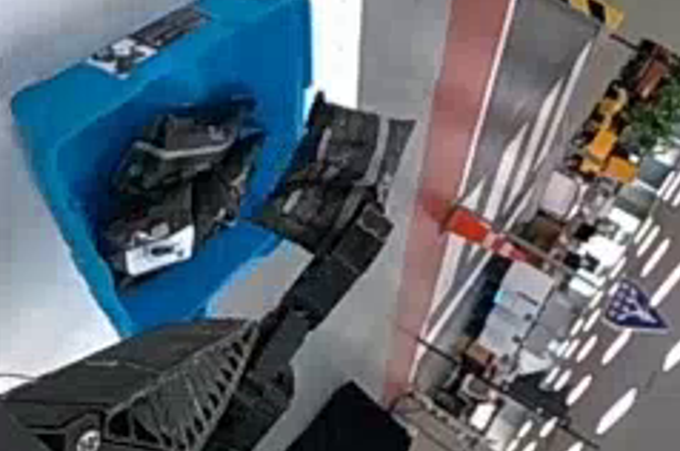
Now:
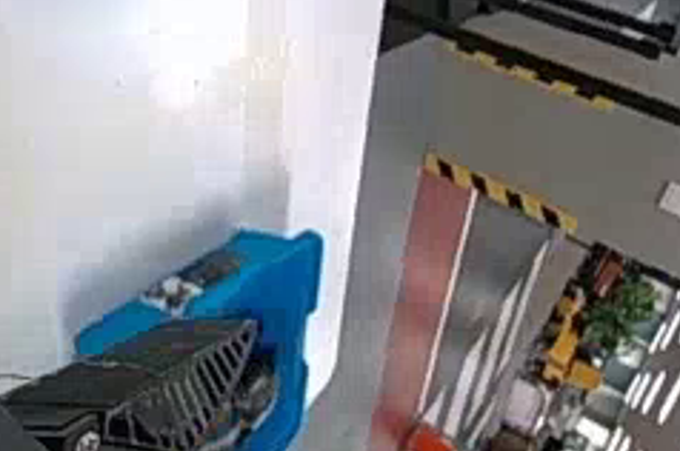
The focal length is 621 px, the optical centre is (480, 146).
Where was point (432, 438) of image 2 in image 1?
[471, 220]
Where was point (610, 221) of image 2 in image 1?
[660, 15]
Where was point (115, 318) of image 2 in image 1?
[58, 81]
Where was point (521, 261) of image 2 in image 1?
[563, 59]
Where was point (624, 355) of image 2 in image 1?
[660, 153]
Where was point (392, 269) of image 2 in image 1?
[430, 62]
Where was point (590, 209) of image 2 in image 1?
[639, 3]
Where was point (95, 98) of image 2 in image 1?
out of view
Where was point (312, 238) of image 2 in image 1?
out of view
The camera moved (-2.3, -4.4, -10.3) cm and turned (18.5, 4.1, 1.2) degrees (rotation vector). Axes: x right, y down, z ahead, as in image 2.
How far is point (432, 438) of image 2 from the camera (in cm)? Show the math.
Match in image 1: (471, 220)
Lens distortion: small
With the camera's turn undone = (471, 220) rotated by (-18.5, -4.1, -1.2) degrees = (427, 441)
Disparity in x = 427 - 432 = -5 px, too small to triangulate
Estimated depth ≈ 487.6 cm
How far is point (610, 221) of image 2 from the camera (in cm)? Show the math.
Match in image 1: (660, 15)
Lens distortion: small
With the camera's turn undone = (660, 15) rotated by (-18.5, -4.1, -1.2) degrees = (609, 215)
Disparity in y = 215 - 221 = -6 px, too small to triangulate
Estimated depth ≈ 272.2 cm
